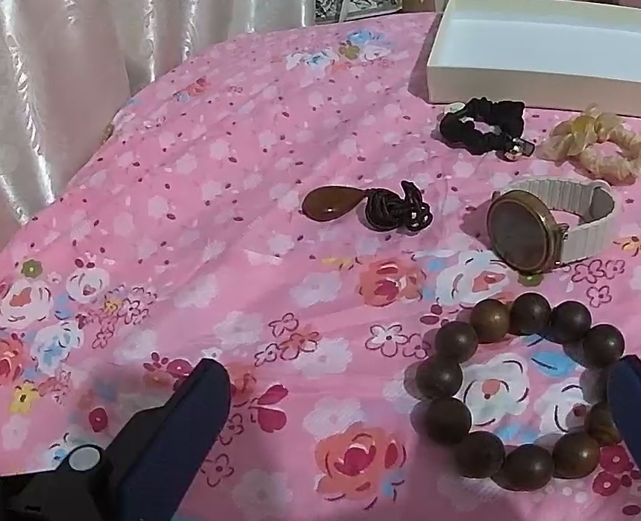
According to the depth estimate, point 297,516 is seventeen centimetres from the camera.
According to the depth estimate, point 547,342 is nineteen centimetres from the camera.
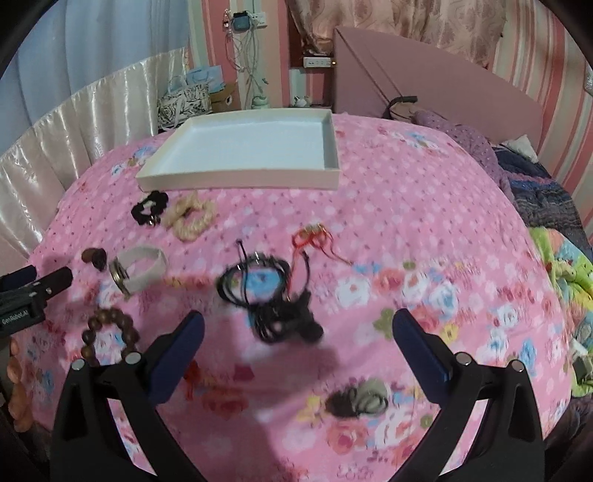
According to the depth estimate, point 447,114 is one hundred centimetres from the camera.
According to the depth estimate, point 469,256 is twenty-three centimetres from the camera.
